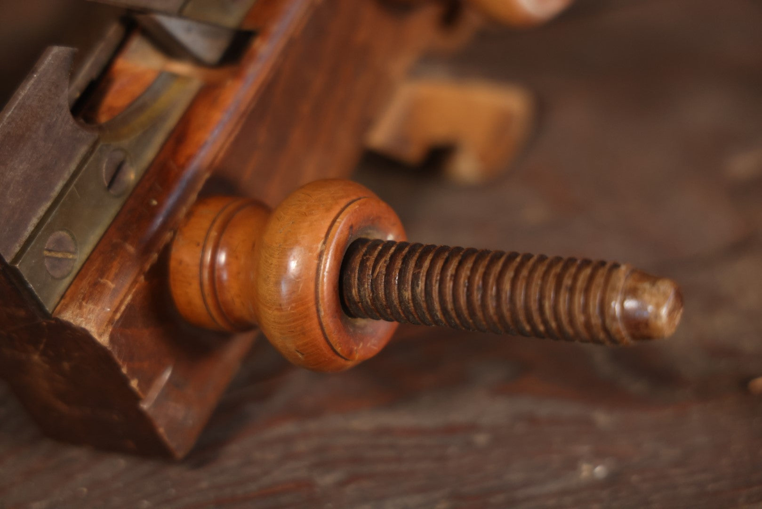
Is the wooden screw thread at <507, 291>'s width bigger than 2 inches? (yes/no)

No

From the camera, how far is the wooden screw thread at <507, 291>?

About 10 inches

